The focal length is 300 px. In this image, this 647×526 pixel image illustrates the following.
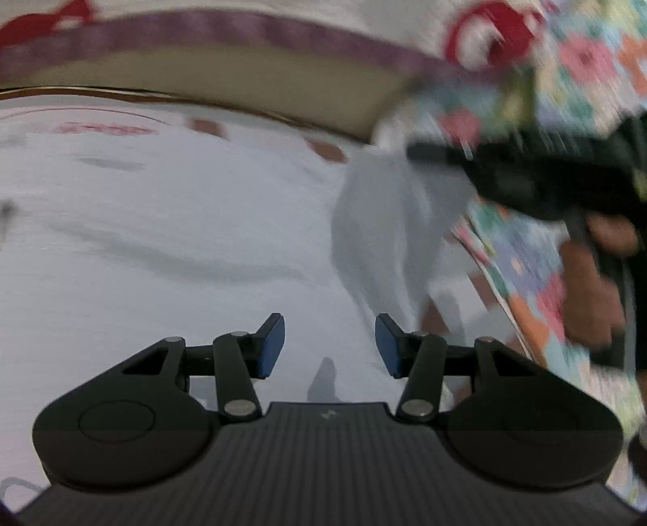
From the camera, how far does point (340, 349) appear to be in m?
0.241

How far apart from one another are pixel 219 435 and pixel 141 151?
290mm

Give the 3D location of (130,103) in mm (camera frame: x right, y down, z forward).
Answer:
(-236, -181, 277)

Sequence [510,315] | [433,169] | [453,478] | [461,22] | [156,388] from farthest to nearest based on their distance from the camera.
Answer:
[510,315] > [461,22] > [433,169] > [156,388] > [453,478]

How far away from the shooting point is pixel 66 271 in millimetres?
147

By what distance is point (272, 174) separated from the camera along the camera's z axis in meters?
0.335

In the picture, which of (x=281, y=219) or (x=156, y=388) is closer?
(x=156, y=388)

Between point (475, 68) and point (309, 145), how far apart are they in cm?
33.4

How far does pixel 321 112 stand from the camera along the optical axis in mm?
468

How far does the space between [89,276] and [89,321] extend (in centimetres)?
3.3

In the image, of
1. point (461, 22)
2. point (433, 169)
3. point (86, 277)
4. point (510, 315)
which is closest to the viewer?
point (86, 277)

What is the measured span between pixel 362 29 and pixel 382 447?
44.3cm

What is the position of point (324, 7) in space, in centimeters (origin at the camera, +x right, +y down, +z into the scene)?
(-0.3, -31.2, 29.2)

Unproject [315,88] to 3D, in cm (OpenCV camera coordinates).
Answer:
(-1.7, -25.4, 41.8)

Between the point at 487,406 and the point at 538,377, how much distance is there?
2.1 centimetres

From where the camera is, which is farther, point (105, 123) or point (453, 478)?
point (105, 123)

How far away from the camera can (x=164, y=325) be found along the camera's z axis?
0.563 feet

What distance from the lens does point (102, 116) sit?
9.53 inches

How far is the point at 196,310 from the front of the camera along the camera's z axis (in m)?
0.191

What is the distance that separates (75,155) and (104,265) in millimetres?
133

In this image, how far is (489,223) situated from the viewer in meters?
0.563

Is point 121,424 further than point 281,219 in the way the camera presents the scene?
No

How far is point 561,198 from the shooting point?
15.6 cm
